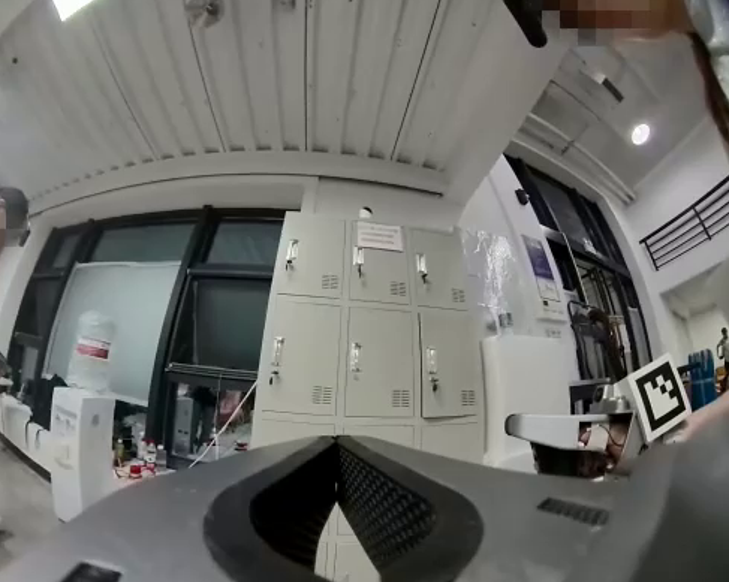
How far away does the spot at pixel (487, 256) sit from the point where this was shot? Estimated at 124.9 centimetres.
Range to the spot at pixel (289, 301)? Around 86.2 centimetres.
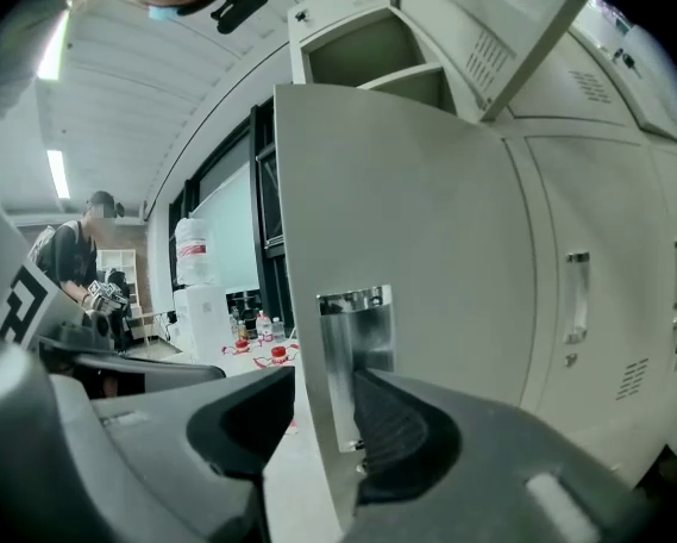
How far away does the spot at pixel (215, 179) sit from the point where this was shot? Estimated at 190.9 centimetres.
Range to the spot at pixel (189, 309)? Around 86.6 centimetres.
